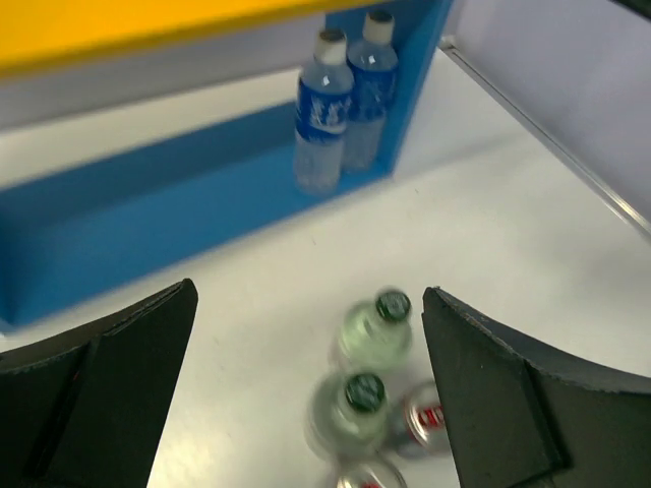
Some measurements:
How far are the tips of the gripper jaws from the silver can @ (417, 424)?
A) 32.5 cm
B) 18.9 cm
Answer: B) 18.9 cm
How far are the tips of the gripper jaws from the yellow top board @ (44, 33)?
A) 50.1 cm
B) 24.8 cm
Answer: B) 24.8 cm
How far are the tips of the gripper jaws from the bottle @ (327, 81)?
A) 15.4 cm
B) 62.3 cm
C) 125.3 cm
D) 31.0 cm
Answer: D) 31.0 cm
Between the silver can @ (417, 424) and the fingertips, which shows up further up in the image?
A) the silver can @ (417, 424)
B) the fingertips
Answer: B) the fingertips
